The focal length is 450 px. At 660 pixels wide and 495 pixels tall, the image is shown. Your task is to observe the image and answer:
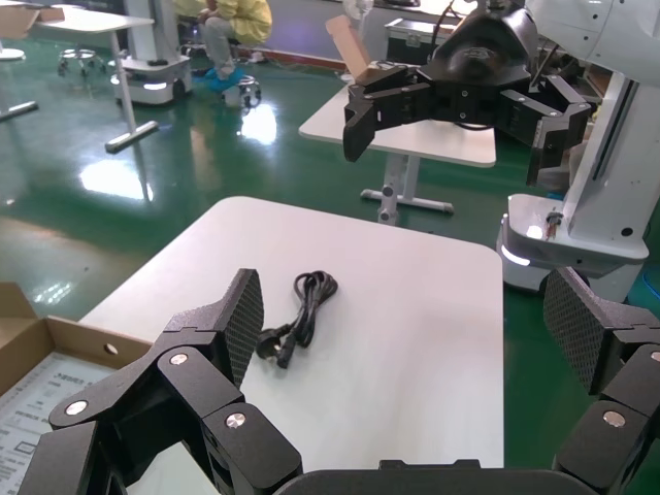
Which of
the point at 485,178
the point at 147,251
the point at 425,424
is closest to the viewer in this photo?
the point at 425,424

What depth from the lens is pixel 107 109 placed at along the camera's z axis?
11.941 feet

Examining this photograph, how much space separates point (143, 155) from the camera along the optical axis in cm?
296.0

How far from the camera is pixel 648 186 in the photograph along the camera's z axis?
5.036 feet

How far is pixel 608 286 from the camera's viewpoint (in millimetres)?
1746

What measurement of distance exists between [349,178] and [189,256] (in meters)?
2.08

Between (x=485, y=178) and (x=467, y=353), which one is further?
(x=485, y=178)

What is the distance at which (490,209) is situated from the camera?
103.09 inches

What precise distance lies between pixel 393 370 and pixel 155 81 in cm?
355.5

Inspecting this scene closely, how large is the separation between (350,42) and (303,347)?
144.5 centimetres

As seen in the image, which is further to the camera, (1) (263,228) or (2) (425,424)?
(1) (263,228)

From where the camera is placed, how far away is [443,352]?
63.4cm

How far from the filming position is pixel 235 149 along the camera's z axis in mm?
3116

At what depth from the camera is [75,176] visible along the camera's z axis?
2.66 metres

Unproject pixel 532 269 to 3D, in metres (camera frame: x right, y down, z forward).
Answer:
(0.881, 0.097, 1.875)

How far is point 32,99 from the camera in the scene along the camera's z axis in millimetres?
3751

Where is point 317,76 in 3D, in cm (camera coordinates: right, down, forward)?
(-12.9, -184.7, 490.8)

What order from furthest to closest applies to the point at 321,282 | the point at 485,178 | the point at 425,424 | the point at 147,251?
the point at 485,178
the point at 147,251
the point at 321,282
the point at 425,424

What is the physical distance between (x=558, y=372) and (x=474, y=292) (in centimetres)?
114.4

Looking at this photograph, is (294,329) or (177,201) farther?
(177,201)

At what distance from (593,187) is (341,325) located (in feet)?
4.60

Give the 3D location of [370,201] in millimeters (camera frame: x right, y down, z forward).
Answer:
(237, -260, 2553)

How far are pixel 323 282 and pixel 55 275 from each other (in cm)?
162.7
